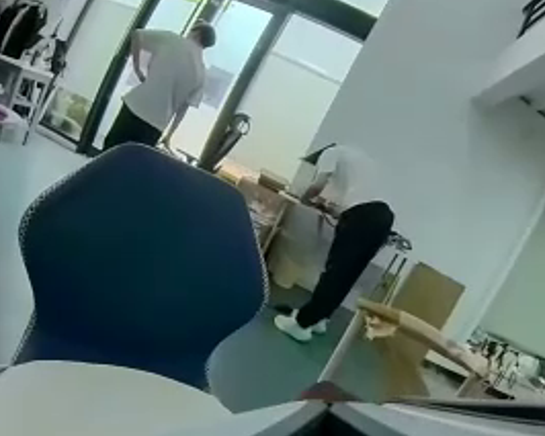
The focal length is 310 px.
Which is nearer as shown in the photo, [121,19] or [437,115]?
[437,115]

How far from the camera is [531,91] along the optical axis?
6.909 ft

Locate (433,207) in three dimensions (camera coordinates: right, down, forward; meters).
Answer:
(1.423, -0.116, 2.532)

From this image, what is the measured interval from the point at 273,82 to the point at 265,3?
2.947 ft

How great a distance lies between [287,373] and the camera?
143.8cm

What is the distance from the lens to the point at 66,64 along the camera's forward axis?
3.097 meters

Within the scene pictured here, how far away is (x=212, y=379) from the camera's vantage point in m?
1.202

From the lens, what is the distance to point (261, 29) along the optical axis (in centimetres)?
301.9

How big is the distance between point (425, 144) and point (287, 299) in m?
1.793

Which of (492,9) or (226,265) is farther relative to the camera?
(492,9)

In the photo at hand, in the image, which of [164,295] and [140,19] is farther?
[140,19]

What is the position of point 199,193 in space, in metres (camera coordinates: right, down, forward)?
(-0.136, -0.047, 0.583)

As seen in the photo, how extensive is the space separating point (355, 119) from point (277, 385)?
7.184ft

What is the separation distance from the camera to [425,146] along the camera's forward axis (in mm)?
2512

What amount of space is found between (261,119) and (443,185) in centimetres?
186.1

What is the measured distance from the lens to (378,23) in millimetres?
2493

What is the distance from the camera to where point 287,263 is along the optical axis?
8.073 ft

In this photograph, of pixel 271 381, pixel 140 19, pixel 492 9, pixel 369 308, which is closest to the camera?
pixel 369 308

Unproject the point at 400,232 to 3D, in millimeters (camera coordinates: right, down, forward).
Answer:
(1128, 114, 2584)

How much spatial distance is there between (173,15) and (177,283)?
3619 mm

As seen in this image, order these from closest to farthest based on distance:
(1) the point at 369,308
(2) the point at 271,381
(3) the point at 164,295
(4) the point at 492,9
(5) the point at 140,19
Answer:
(3) the point at 164,295 < (1) the point at 369,308 < (2) the point at 271,381 < (4) the point at 492,9 < (5) the point at 140,19

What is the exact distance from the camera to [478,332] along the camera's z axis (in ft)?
8.254

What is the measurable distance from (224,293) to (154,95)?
5.788ft
